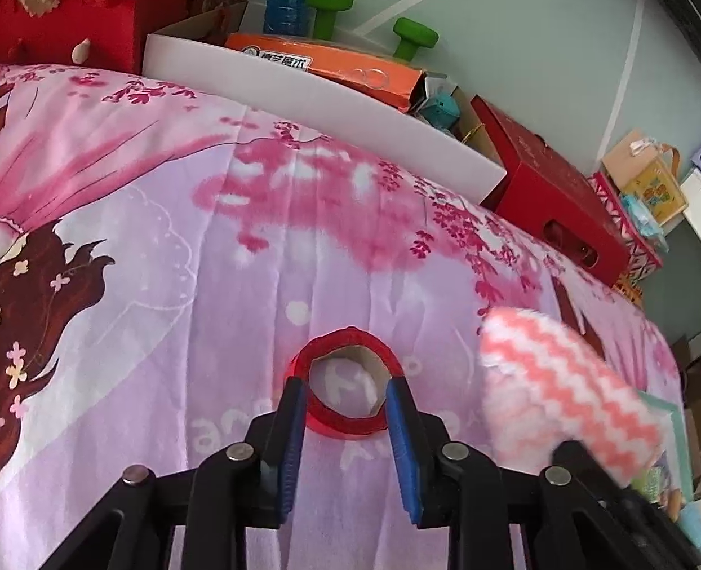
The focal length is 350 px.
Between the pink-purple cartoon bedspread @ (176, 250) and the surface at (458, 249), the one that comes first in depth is the pink-purple cartoon bedspread @ (176, 250).
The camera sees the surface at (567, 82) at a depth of 48.5 cm.
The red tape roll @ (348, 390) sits 16.3 cm from the camera.
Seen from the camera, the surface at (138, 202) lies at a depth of 16.7 cm.
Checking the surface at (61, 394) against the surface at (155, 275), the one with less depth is the surface at (61, 394).
